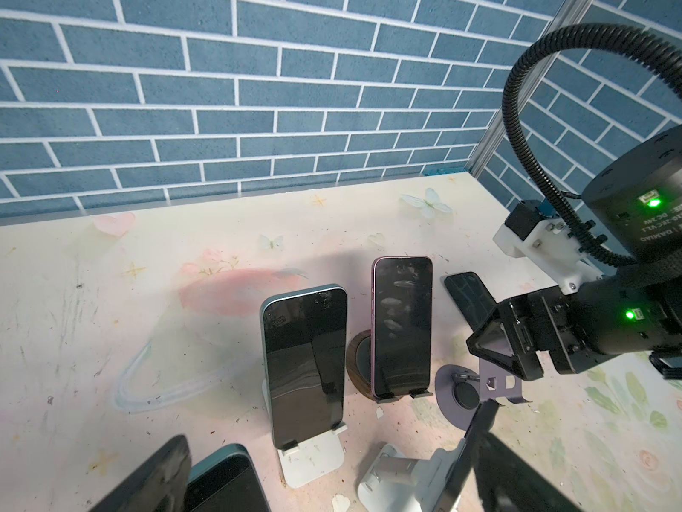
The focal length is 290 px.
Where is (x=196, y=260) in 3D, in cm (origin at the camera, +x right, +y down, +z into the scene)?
(-21.0, 0.8, 40.7)

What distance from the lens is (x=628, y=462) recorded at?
384mm

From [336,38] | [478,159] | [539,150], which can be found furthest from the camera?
[478,159]

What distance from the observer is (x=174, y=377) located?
0.306 m

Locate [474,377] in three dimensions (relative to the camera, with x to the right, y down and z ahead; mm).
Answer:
(166, 143, 354)

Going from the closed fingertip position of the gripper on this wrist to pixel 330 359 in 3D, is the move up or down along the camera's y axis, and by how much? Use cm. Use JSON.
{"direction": "down", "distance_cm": 2.8}

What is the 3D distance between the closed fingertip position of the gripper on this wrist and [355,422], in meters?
0.264

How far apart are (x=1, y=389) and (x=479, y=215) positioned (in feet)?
2.606

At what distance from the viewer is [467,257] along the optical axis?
0.564 m

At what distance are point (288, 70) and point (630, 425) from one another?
701 millimetres

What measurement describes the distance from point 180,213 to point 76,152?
0.463ft

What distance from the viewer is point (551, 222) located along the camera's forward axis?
253 millimetres

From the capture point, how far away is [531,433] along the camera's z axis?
0.372 meters

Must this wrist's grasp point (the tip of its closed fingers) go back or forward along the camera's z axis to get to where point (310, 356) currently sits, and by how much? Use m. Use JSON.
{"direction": "forward", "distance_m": 0.140}

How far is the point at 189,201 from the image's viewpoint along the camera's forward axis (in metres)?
0.498

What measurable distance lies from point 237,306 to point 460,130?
0.620 m

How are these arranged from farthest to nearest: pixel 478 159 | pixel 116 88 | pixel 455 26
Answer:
pixel 478 159, pixel 455 26, pixel 116 88

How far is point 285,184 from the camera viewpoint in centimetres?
57.8

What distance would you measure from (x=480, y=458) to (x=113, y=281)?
43.4 centimetres

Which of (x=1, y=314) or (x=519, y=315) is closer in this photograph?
(x=519, y=315)

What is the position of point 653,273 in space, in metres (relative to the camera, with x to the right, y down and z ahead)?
(0.178, 0.010, 0.170)

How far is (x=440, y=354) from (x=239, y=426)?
0.279 meters

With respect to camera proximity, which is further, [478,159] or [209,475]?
[478,159]

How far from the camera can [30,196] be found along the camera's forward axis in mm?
395

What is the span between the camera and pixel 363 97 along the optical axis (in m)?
0.522

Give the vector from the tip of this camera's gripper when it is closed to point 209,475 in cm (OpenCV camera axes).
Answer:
(-6.2, 4.6, 4.3)

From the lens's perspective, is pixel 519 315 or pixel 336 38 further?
pixel 336 38
